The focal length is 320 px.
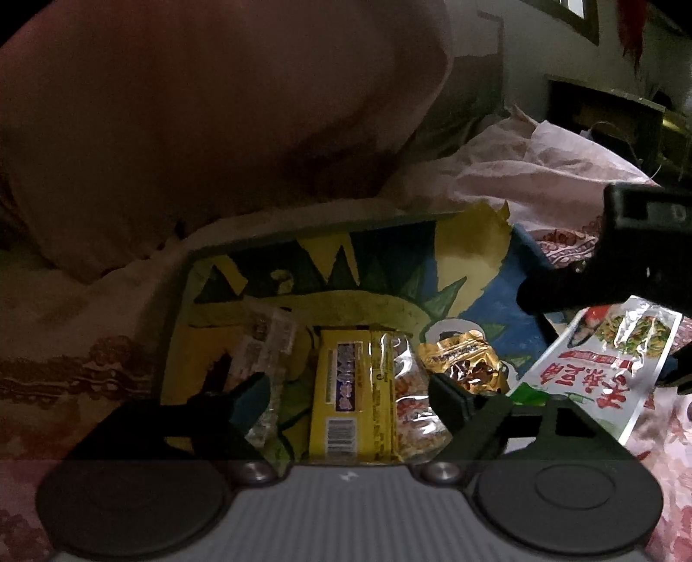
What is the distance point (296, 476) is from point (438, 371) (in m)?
0.186

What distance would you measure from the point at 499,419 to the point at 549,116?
106.6cm

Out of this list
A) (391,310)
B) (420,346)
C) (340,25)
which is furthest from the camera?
(340,25)

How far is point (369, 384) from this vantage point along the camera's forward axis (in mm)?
195

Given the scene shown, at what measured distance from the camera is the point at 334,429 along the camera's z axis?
6.80 inches

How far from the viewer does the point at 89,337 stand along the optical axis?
232 mm

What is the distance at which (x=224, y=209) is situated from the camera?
0.519 meters

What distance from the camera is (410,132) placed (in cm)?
44.7

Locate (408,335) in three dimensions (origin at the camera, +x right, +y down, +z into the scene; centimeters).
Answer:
(4.8, 2.9, 26.2)

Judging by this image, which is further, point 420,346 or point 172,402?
point 420,346

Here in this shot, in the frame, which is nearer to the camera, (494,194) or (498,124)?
(494,194)

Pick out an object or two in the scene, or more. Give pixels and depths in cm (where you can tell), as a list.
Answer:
- dark shelf (606, 104)
- large pinkish pillow (195, 108): 38.7 cm

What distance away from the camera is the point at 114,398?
0.644 feet

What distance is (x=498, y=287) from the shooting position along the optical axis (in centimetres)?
29.9

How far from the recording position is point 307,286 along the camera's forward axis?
0.314 m

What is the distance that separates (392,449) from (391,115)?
1.467 ft

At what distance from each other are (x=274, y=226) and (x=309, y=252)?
0.128 metres

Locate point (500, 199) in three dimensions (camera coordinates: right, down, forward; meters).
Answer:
(0.187, -0.126, 0.357)
